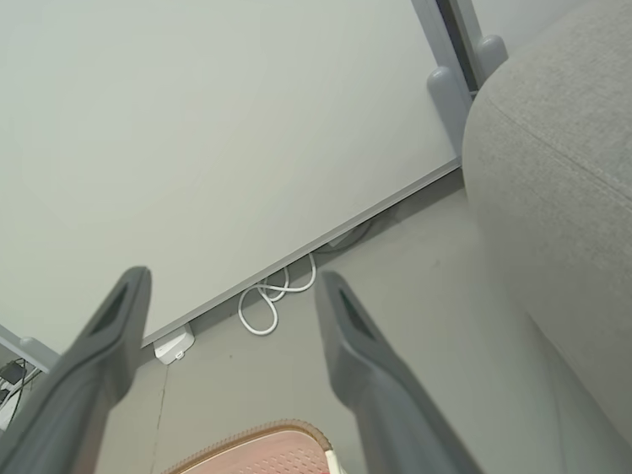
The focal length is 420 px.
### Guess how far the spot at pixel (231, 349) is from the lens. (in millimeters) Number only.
821

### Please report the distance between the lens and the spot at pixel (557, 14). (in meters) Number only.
0.673

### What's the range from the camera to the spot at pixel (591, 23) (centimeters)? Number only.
35.4

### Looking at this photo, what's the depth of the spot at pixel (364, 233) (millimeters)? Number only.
878

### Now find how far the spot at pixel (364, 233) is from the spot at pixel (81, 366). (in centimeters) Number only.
82.3

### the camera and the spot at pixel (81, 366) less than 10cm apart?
yep

